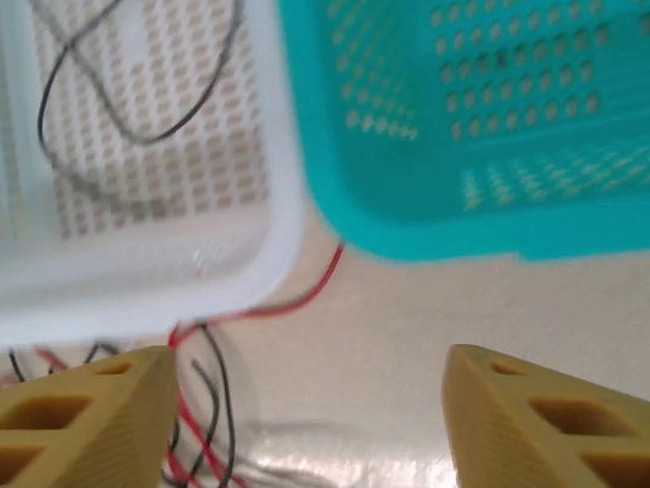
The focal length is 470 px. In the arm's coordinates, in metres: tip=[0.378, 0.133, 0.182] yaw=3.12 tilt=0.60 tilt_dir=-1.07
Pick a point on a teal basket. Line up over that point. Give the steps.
Teal basket: at (490, 62)
Where the gripper would land: (414, 273)
Error right in the picture ≈ 0.040 m
Error up in the picture ≈ 0.108 m
Picture right, in the arm's axes = (cos(yaw), sin(yaw)) = (cos(3.12), sin(3.12)) = (-1.000, 0.022)
Picture up, in the arm's axes = (-sin(yaw), cos(yaw)) = (-0.022, -1.000)
Move = error right * picture right + error up * picture up = 0.040 * (-1.000, 0.022) + 0.108 * (-0.022, -1.000) = (-0.042, -0.107) m
New position = tip + move = (0.378, 0.133) + (-0.042, -0.107) = (0.336, 0.026) m
Distance to move = sqrt((-0.042)^2 + (-0.107)^2) = 0.115 m
Lined up before moving (within 0.02 m)? 0.115 >= 0.02, so no
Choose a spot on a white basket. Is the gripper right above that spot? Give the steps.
White basket: at (31, 263)
Where the gripper would land: (414, 273)
Error right in the picture ≈ -0.248 m
Error up in the picture ≈ -0.001 m
Picture right, in the arm's axes = (cos(yaw), sin(yaw)) = (cos(3.12), sin(3.12)) = (-1.000, 0.022)
Picture up, in the arm's axes = (-sin(yaw), cos(yaw)) = (-0.022, -1.000)
Move = error right * picture right + error up * picture up = -0.248 * (-1.000, 0.022) + (-0.001) * (-0.022, -1.000) = (0.248, -0.004) m
New position = tip + move = (0.378, 0.133) + (0.248, -0.004) = (0.626, 0.129) m
Distance to move = sqrt(0.248^2 + (-0.004)^2) = 0.248 m
Lined up (within 0.02 m)? 0.248 >= 0.02, so no
